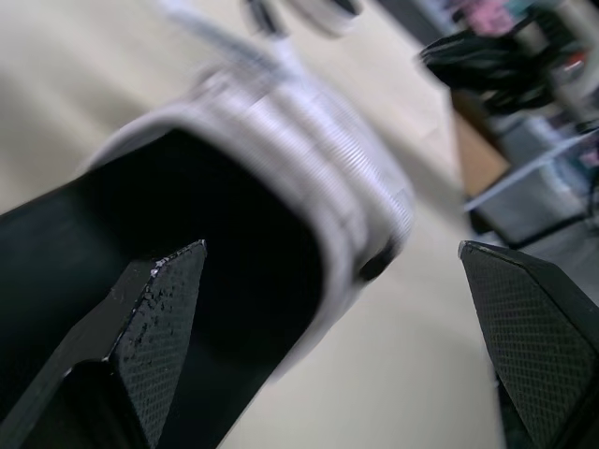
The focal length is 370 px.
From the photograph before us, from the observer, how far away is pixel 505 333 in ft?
0.259

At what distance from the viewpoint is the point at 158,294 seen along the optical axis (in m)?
0.070

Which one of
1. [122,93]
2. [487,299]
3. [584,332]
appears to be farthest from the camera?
[122,93]

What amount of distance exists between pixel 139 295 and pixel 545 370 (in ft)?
0.243

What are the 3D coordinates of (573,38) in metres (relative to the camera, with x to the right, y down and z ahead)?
(0.151, -0.104, 0.203)

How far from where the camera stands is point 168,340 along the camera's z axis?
2.95 inches

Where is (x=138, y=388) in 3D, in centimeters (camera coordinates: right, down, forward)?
(-2.8, 2.8, 6.2)

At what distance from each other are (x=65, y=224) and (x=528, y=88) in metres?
0.243

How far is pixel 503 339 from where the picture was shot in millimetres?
80

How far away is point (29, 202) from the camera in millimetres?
102

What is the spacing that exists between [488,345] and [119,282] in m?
0.082

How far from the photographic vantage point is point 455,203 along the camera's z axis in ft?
1.089

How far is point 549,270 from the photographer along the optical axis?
7.2cm

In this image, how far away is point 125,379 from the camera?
0.192 feet

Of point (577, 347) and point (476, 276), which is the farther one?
point (476, 276)

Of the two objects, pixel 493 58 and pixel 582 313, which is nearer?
pixel 582 313

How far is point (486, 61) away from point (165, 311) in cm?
20.8

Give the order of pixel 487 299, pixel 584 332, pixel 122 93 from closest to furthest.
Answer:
pixel 584 332 < pixel 487 299 < pixel 122 93

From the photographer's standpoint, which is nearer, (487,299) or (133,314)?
(133,314)

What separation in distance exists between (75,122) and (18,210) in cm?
4.6

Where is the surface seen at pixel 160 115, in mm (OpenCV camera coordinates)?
(-43, -34, 113)

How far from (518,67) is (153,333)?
9.29 inches

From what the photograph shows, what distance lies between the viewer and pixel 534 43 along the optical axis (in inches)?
8.21
